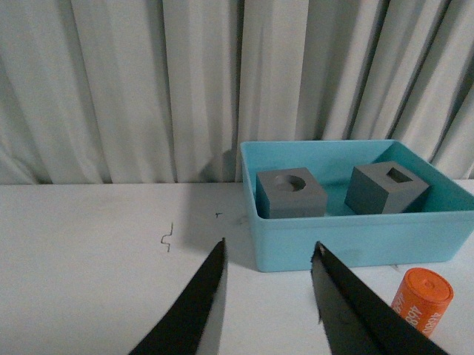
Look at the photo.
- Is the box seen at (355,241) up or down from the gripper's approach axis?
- Down.
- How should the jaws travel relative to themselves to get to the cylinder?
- 17.7 centimetres right, then 17.8 centimetres down, then 11.7 centimetres forward.
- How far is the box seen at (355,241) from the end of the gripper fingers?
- 34.1 centimetres.
